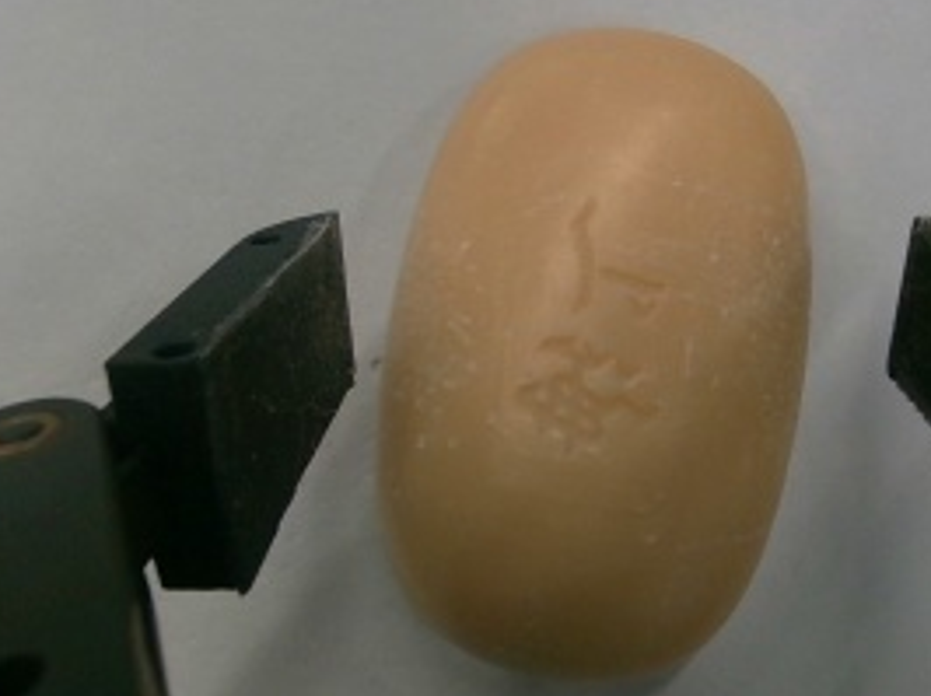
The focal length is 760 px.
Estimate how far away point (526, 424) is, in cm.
9.5
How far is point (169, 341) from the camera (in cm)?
7.2
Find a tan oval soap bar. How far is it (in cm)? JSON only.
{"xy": [596, 358], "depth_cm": 9.6}
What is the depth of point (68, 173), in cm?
12.8
